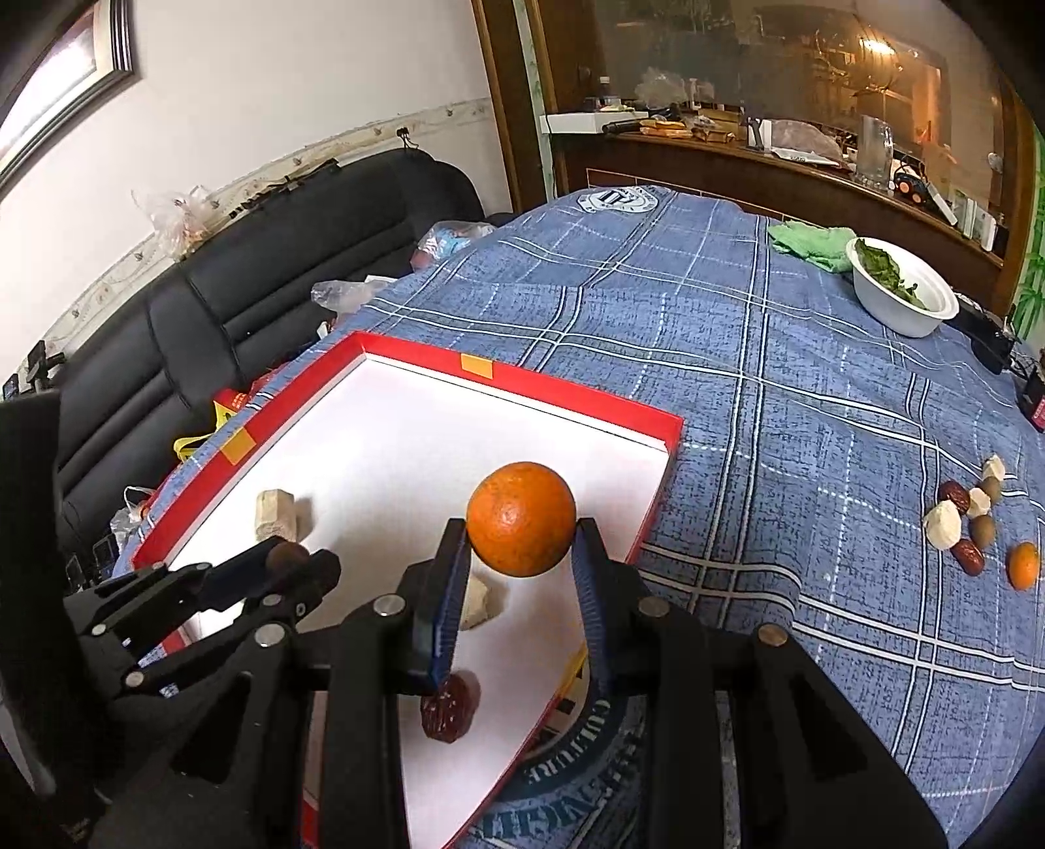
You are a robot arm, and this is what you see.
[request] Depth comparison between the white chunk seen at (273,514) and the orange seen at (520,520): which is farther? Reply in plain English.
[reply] In this photo, of the white chunk seen at (273,514) and the orange seen at (520,520), the more distant one is the white chunk.
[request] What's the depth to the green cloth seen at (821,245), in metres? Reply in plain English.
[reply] The range from the camera to the green cloth seen at (821,245) is 0.349 m.
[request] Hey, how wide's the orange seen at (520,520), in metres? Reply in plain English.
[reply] The width of the orange seen at (520,520) is 0.029 m.
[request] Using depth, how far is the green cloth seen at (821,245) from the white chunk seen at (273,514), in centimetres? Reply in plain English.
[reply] A straight line from the green cloth seen at (821,245) to the white chunk seen at (273,514) would be 59.3 cm long.
